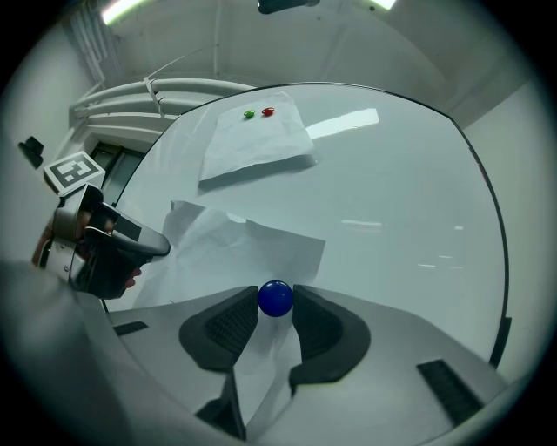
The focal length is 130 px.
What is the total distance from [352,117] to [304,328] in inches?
13.34

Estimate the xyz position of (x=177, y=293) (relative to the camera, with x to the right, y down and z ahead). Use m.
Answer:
(-0.142, 0.101, 0.143)

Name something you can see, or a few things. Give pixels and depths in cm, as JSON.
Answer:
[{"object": "blue magnet", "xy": [276, 299], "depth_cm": 9.7}]

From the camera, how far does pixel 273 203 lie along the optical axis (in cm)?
16.5

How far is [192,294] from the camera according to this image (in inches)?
5.45

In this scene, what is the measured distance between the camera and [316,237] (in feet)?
0.45

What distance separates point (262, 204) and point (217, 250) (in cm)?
8.1

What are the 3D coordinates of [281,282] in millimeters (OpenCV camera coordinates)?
(2, 51, 102)

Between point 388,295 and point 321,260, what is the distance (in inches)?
3.18

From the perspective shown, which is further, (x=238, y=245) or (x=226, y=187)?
(x=226, y=187)

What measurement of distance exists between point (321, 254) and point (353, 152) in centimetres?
16.0

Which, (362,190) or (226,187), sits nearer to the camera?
(362,190)

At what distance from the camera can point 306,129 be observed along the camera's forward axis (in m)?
0.21

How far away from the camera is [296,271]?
12.6 cm

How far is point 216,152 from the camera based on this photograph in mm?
228

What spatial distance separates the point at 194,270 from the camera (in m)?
0.15

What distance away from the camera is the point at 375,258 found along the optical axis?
11.6 cm

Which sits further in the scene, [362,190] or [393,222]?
[362,190]
